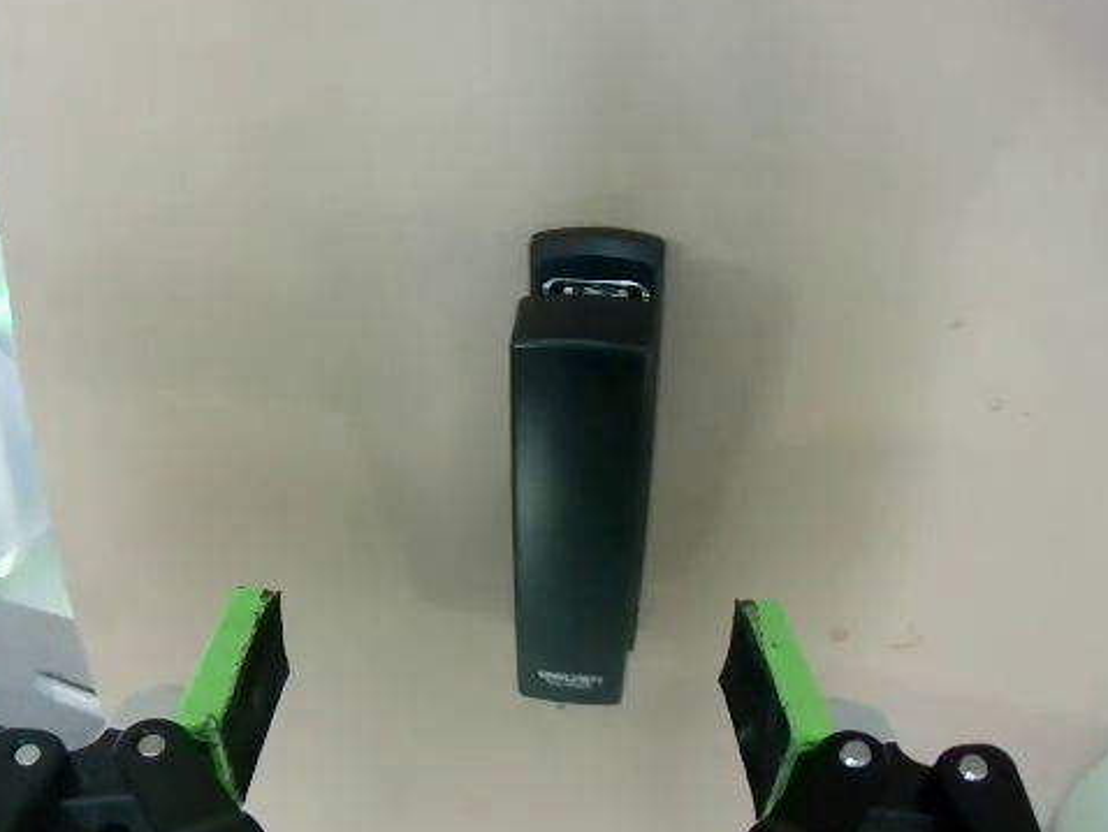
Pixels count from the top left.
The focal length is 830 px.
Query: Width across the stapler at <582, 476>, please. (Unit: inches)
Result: Roughly 1.1 in
